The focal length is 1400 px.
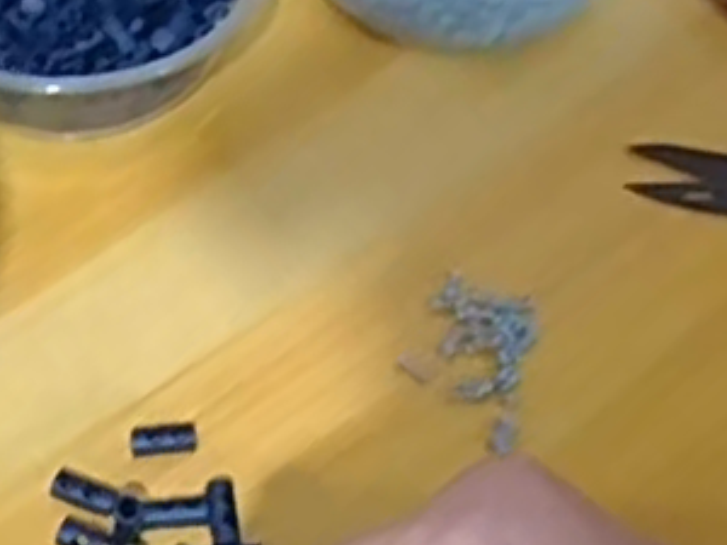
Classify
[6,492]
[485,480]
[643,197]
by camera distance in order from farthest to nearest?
[643,197], [6,492], [485,480]

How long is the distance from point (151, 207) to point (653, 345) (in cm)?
15.8

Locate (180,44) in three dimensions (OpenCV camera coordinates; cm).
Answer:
(-5.6, -7.0, 42.3)

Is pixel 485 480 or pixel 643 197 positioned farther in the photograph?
pixel 643 197

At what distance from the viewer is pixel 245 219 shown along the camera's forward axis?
0.438 m

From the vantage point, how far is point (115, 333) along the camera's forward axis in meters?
0.412

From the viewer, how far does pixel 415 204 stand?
0.450m

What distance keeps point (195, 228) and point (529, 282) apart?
4.11 inches

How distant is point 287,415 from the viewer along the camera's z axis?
15.92 inches

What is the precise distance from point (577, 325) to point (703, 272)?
0.047 metres

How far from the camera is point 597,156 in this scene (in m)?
0.469

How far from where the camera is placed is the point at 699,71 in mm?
502

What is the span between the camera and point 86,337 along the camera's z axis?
41.1cm

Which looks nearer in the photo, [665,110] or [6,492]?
[6,492]

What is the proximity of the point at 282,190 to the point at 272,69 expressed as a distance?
0.154 ft

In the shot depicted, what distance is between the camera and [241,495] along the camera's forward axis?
39.2 cm

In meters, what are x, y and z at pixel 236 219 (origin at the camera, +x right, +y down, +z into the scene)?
(-0.040, -0.017, 0.438)

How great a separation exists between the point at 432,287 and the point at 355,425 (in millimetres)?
55

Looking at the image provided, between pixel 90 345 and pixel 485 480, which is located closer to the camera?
pixel 485 480

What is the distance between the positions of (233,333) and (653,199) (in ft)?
0.482

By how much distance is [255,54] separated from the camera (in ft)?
1.538

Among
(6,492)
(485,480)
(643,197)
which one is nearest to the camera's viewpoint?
(485,480)

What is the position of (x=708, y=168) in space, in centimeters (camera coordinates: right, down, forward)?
(11.2, -3.5, 47.2)
